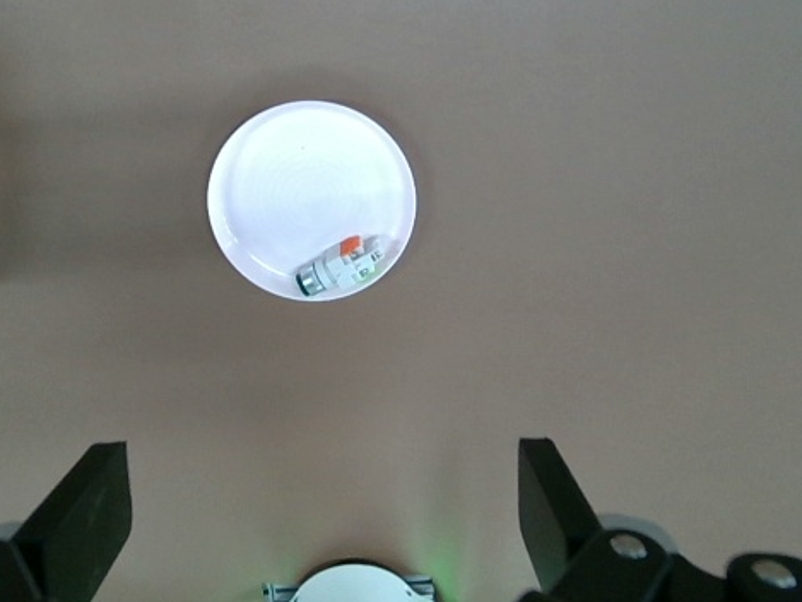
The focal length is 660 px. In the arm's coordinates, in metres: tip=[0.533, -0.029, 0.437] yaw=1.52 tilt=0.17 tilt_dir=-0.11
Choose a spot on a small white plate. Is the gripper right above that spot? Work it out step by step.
Small white plate: at (308, 175)
Where the gripper would land: (355, 140)
Error right in the picture ≈ -0.043 m
Error up in the picture ≈ -0.030 m
Picture right, in the arm's axes = (cos(yaw), sin(yaw)) = (cos(1.52), sin(1.52)) = (0.051, 0.999)
Picture up, in the arm's axes = (-sin(yaw), cos(yaw)) = (-0.999, 0.051)
Move = error right × picture right + error up × picture up = -0.043 × (0.051, 0.999) + (-0.030) × (-0.999, 0.051) = (0.028, -0.044) m
New position = tip + move = (0.533, -0.029) + (0.028, -0.044) = (0.561, -0.073) m
Length of the move = √(0.028² + (-0.044)²) = 0.052 m
Lined up (within 0.02 m)? 0.052 ≥ 0.02, so no
